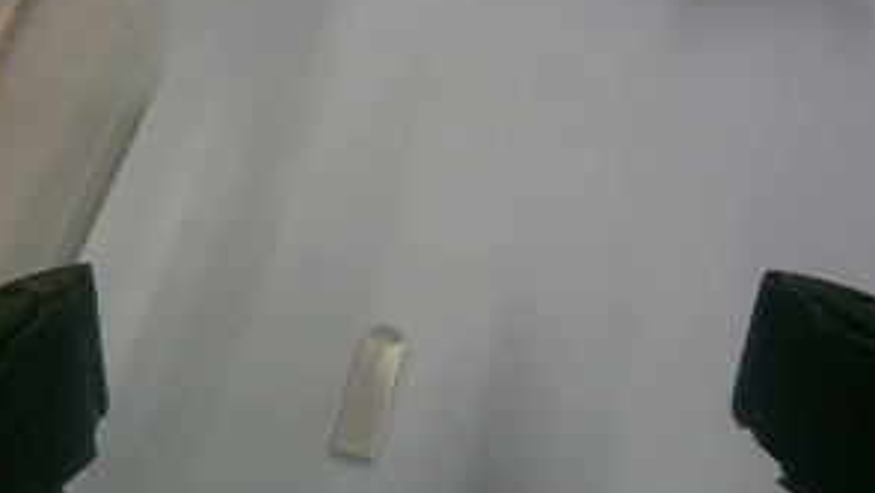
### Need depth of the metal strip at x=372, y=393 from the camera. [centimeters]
roughly 18.5cm

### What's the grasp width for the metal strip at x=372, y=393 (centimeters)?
roughly 1.4cm

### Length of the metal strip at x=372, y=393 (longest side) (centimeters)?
roughly 3.9cm

